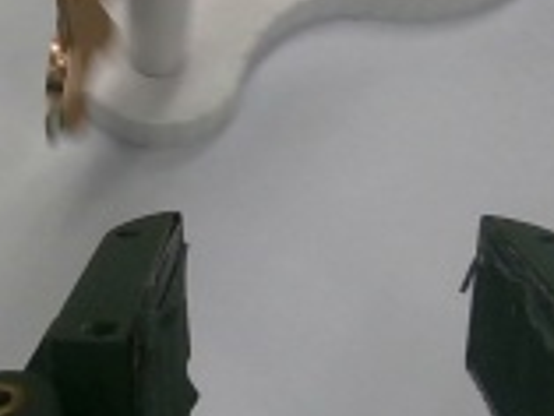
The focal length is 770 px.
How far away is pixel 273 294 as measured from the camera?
24.9cm

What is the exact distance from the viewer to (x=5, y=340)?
0.749 feet

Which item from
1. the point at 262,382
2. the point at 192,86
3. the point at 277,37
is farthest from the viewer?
the point at 277,37

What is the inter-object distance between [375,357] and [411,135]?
0.274 ft

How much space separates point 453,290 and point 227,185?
85 millimetres

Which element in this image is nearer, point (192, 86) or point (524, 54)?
point (192, 86)

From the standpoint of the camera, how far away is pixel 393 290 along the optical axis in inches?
10.11

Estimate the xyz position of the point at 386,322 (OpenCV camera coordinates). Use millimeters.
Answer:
(36, 38, 252)

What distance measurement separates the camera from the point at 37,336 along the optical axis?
0.23m

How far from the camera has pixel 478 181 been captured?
0.28 meters

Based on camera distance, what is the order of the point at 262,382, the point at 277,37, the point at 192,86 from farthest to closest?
the point at 277,37
the point at 192,86
the point at 262,382

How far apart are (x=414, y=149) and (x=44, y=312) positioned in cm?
13.9

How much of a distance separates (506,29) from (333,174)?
98 millimetres

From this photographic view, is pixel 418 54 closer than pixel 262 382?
No

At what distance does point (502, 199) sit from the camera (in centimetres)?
27.7

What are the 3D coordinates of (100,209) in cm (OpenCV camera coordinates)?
(-5.7, 0.1, 24.9)

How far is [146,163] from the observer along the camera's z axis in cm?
25.8

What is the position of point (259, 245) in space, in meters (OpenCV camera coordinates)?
(-0.006, 0.013, 0.254)

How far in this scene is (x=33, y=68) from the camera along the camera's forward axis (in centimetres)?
26.4

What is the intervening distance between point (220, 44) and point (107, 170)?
59 mm

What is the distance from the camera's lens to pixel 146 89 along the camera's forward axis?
0.845 ft

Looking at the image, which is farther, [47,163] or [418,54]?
[418,54]

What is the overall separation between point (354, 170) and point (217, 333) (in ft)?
0.25
